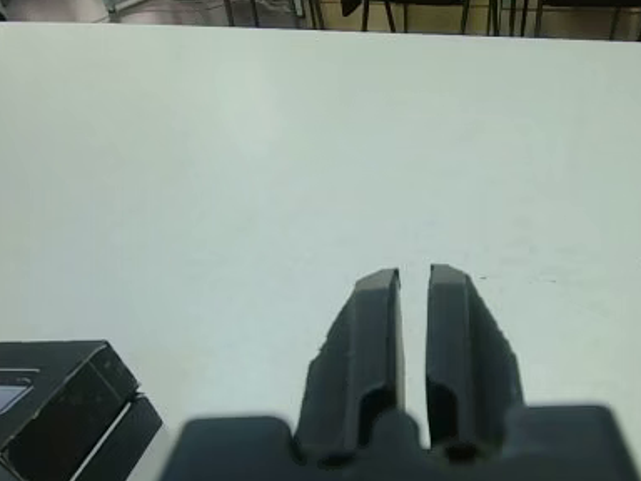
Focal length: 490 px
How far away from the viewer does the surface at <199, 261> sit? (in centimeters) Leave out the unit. 31.5
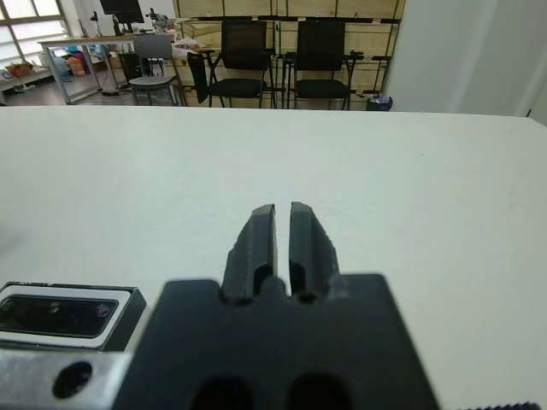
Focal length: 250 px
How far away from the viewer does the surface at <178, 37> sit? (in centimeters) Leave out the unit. 257.7
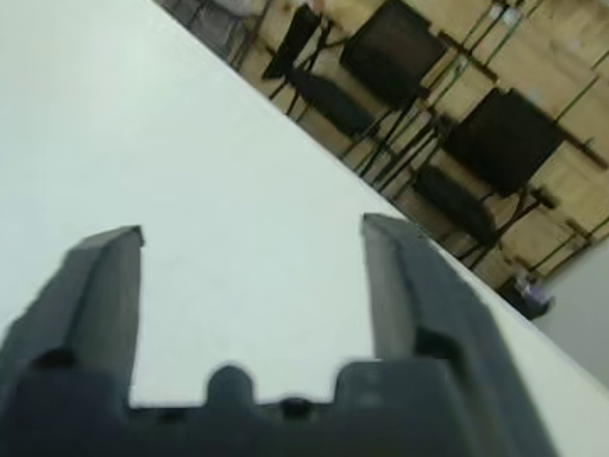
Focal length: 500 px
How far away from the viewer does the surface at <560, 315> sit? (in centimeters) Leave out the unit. 259.1
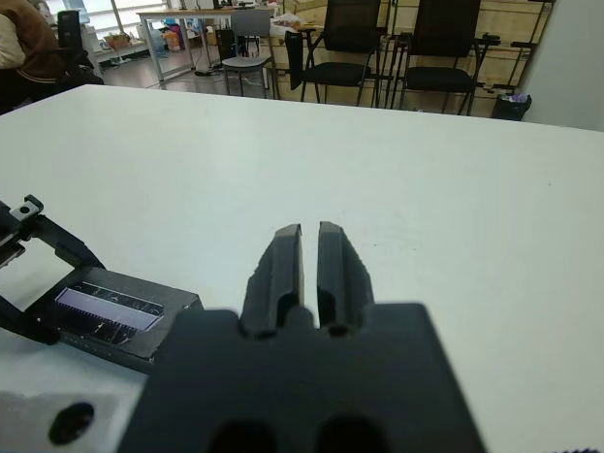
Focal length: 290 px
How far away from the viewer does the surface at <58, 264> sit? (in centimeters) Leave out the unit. 26.1
